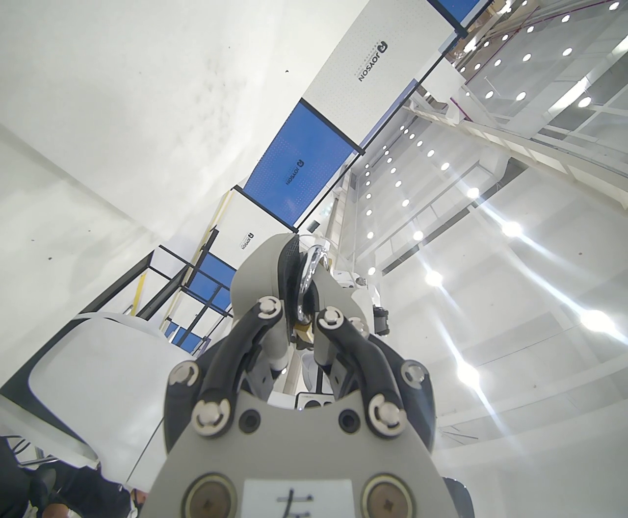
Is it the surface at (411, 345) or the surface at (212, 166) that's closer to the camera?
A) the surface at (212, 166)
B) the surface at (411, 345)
A
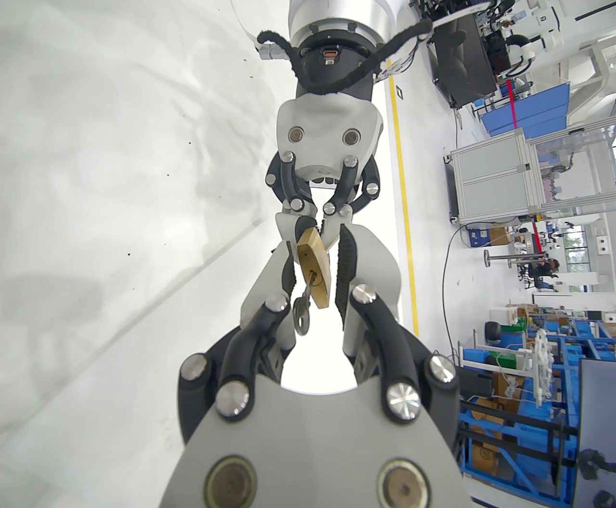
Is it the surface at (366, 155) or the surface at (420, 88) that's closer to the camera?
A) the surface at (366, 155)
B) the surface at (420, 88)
A
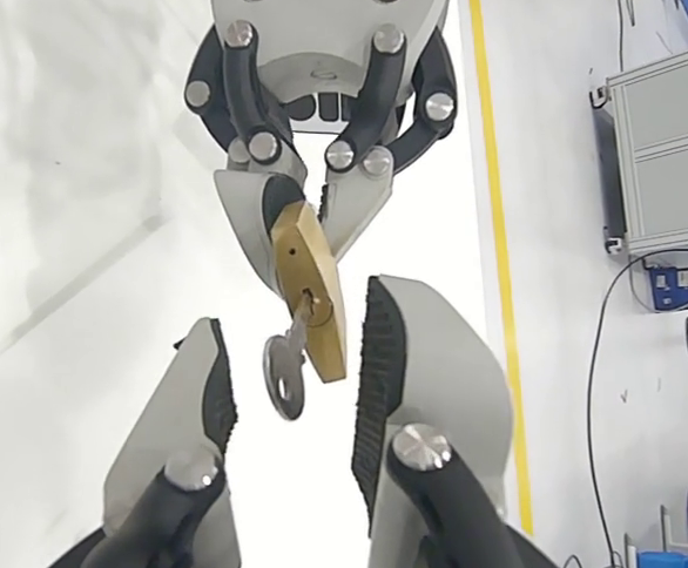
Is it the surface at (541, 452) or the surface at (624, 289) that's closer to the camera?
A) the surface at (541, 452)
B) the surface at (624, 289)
A
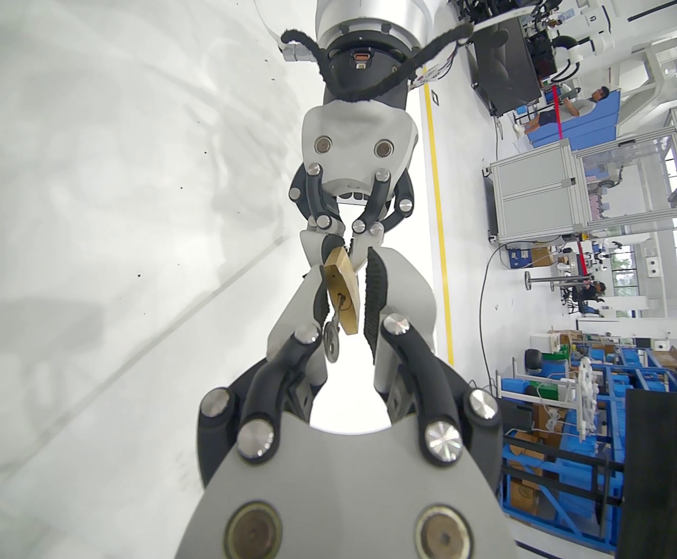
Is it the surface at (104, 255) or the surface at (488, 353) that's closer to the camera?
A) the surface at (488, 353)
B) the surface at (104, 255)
B
